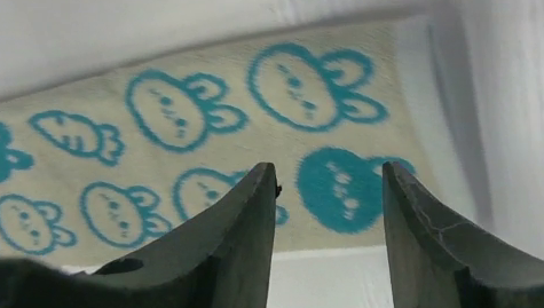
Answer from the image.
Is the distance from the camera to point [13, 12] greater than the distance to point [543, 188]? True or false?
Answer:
true
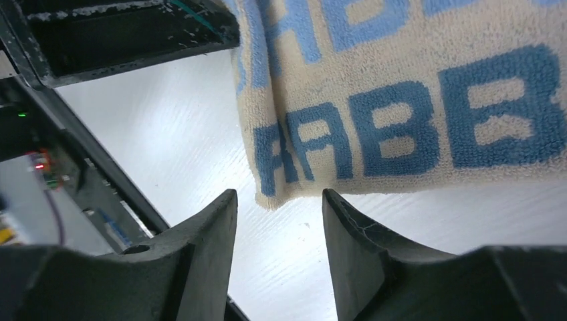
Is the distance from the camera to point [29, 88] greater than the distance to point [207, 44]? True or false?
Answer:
true
